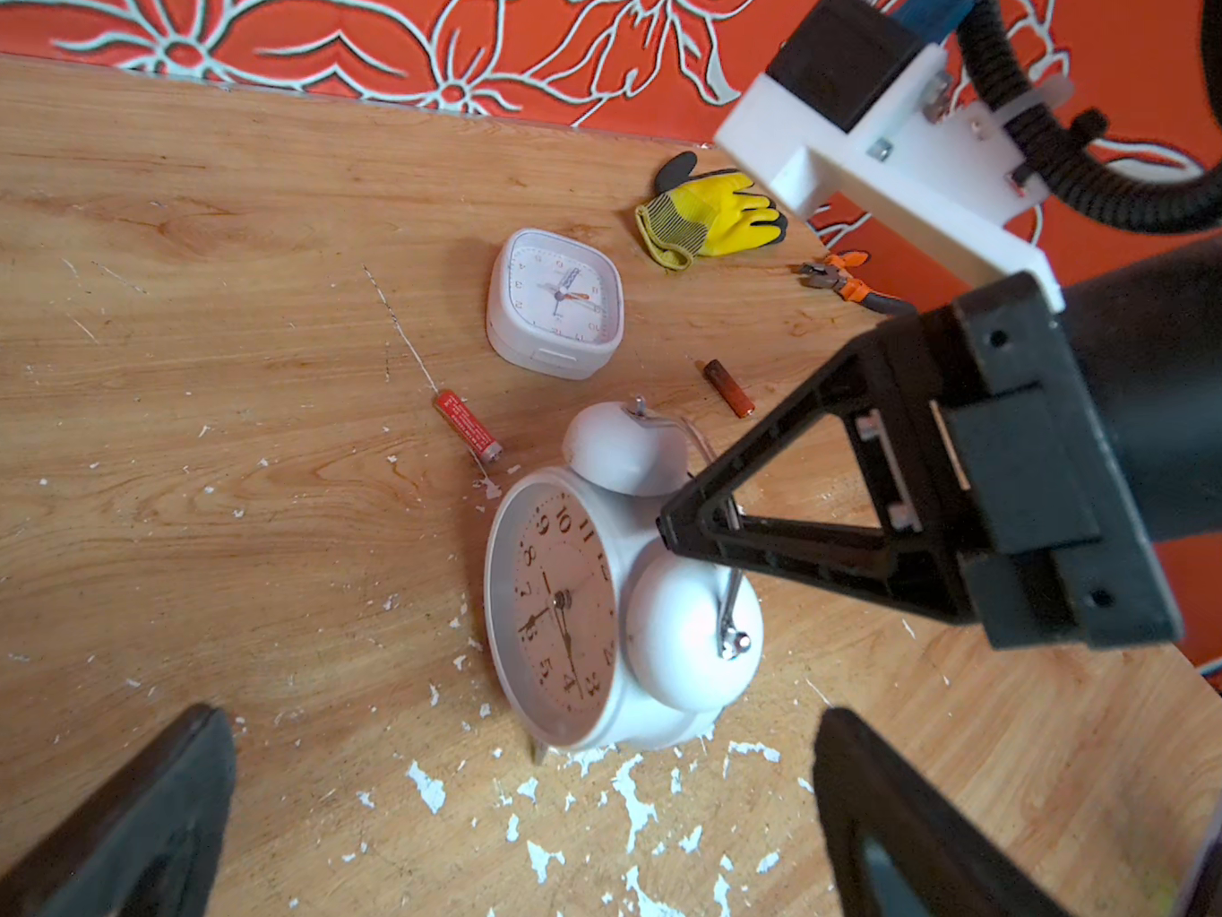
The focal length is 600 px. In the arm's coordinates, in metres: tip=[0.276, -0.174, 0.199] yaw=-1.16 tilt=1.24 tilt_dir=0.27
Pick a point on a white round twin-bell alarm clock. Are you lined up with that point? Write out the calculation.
White round twin-bell alarm clock: pixel (614, 663)
Going straight down, the gripper lands at: (357, 883)
Offset right in the image ≈ 0.065 m
Offset up in the image ≈ 0.051 m
Image right, in the arm's axes = (cos(yaw), sin(yaw)) = (cos(-1.16), sin(-1.16)) = (0.399, -0.917)
Image up, in the arm's axes = (-sin(yaw), cos(yaw)) = (0.917, 0.399)
Move = offset right × image right + offset up × image up = 0.065 × (0.399, -0.917) + 0.051 × (0.917, 0.399) = (0.073, -0.039) m
Goal = tip + move = (0.276, -0.174) + (0.073, -0.039) = (0.349, -0.213) m
Distance to move = √(0.073² + (-0.039)²) = 0.083 m
Lined up (within 0.02 m)? 0.083 ≥ 0.02, so no
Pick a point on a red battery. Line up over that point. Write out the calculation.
Red battery: pixel (459, 417)
Going straight down, the gripper lands at: (357, 883)
Offset right in the image ≈ 0.016 m
Offset up in the image ≈ 0.205 m
Image right, in the arm's axes = (cos(yaw), sin(yaw)) = (cos(-1.16), sin(-1.16)) = (0.399, -0.917)
Image up, in the arm's axes = (-sin(yaw), cos(yaw)) = (0.917, 0.399)
Move = offset right × image right + offset up × image up = 0.016 × (0.399, -0.917) + 0.205 × (0.917, 0.399) = (0.194, 0.067) m
Goal = tip + move = (0.276, -0.174) + (0.194, 0.067) = (0.470, -0.107) m
Distance to move = √(0.194² + 0.067²) = 0.205 m
Lined up before moving (within 0.02 m)? 0.205 ≥ 0.02, so no
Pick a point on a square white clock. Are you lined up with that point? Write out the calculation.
Square white clock: pixel (555, 308)
Going straight down, the gripper lands at: (357, 883)
Offset right in the image ≈ 0.069 m
Offset up in the image ≈ 0.294 m
Image right, in the arm's axes = (cos(yaw), sin(yaw)) = (cos(-1.16), sin(-1.16)) = (0.399, -0.917)
Image up, in the arm's axes = (-sin(yaw), cos(yaw)) = (0.917, 0.399)
Move = offset right × image right + offset up × image up = 0.069 × (0.399, -0.917) + 0.294 × (0.917, 0.399) = (0.297, 0.054) m
Goal = tip + move = (0.276, -0.174) + (0.297, 0.054) = (0.573, -0.120) m
Distance to move = √(0.297² + 0.054²) = 0.302 m
Lined up (within 0.02 m)? 0.302 ≥ 0.02, so no
